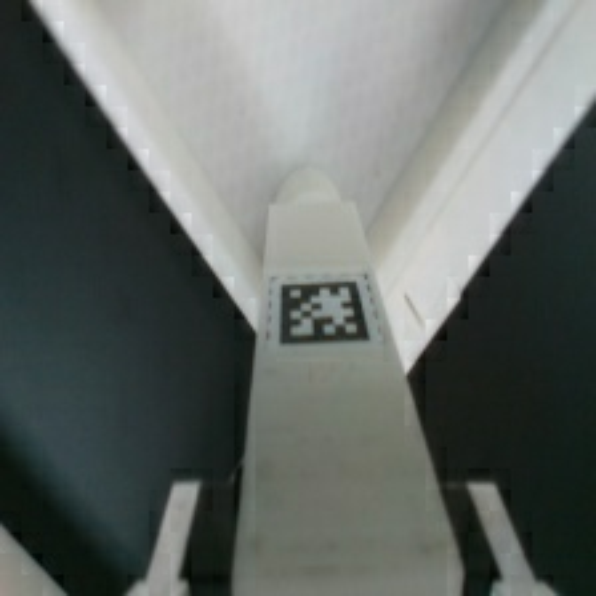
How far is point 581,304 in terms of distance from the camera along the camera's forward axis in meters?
0.202

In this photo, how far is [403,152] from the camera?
0.586 feet

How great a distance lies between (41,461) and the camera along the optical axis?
201mm

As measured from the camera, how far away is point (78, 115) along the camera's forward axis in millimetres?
169

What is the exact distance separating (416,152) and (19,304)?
0.575 ft

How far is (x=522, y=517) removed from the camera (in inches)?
8.99

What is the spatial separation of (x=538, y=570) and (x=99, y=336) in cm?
24.2

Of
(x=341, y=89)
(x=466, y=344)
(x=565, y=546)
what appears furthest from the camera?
(x=565, y=546)

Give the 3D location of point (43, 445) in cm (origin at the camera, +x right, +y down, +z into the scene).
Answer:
(-12.2, 4.1, 19.9)

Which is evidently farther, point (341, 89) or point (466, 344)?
point (466, 344)

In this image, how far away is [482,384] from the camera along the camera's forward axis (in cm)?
20.9

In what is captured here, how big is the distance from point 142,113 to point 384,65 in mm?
94

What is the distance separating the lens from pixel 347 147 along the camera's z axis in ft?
0.580

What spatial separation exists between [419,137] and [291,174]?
55 millimetres

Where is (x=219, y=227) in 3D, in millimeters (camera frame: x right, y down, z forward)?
(-32, -14, 160)

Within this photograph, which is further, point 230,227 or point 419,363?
point 419,363

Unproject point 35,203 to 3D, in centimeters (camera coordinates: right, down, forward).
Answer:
(-11.1, -2.1, 17.5)

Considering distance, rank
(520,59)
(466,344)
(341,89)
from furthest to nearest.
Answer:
1. (466,344)
2. (341,89)
3. (520,59)

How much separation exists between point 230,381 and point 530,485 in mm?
161

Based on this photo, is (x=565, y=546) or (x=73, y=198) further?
(x=565, y=546)

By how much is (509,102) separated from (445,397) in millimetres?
89

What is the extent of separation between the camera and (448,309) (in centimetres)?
16.7

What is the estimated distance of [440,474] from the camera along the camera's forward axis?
218 mm
